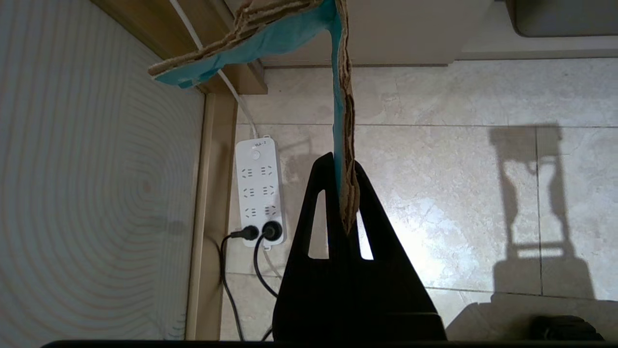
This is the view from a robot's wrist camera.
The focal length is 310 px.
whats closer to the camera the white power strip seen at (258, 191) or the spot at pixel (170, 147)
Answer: the spot at pixel (170, 147)
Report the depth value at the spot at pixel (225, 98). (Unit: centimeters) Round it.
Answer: 65 centimeters
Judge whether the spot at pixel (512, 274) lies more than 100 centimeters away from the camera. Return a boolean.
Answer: false
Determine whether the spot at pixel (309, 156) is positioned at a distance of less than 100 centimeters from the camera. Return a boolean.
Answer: true
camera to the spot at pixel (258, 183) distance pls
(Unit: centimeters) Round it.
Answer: 65 centimeters
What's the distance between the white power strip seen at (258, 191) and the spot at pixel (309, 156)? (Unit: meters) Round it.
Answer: 0.13 meters
